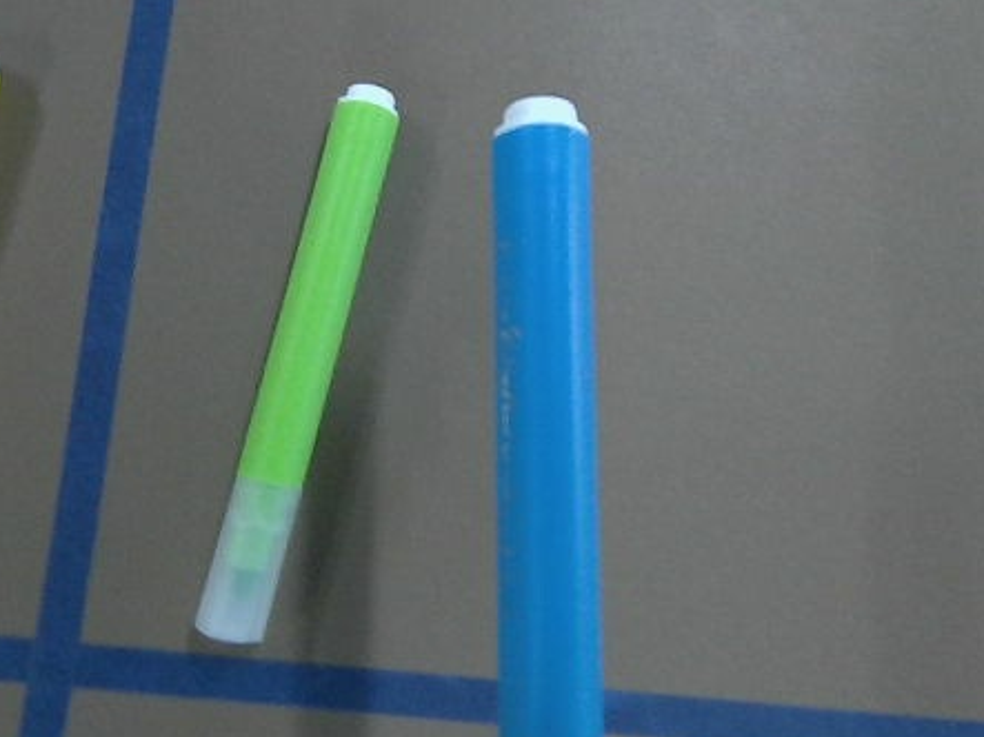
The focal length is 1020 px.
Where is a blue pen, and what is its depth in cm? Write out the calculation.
Pixel: (547, 520)
Opposite edges: (499, 448), (594, 446)
Apparent size = sqrt((594 - 499)^2 + (448 - 446)^2) = 95 px
Real size ≈ 1.4 cm
Distance from the camera = focal length * real size / apparent size = 1020 * 1.4 / 95 = 15.0 cm
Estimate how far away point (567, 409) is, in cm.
14.9
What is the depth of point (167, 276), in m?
0.26
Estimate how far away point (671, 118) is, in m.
0.28
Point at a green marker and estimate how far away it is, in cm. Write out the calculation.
Pixel: (236, 598)
Opposite edges: (226, 639), (376, 87)
Apparent size = sqrt((376 - 226)^2 + (639 - 87)^2) = 572 px
Real size ≈ 14.1 cm
Distance from the camera = focal length * real size / apparent size = 1020 * 14.1 / 572 = 25.1 cm
